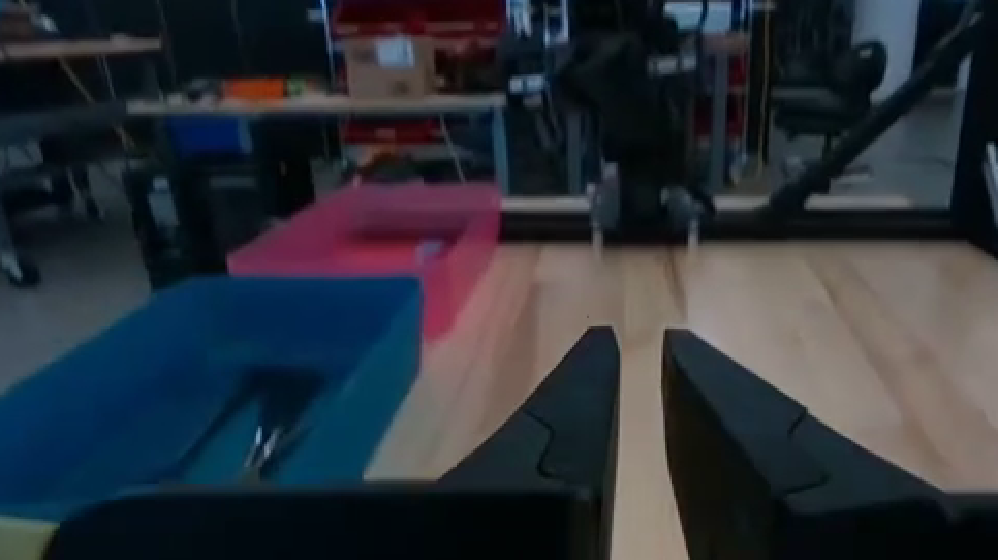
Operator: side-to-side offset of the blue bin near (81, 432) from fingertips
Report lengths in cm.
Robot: 31.4 to the left
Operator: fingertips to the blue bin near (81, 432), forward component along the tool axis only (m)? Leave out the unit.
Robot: 0.233
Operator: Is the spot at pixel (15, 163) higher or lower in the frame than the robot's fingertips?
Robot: higher
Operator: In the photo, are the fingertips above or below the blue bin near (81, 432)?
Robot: above
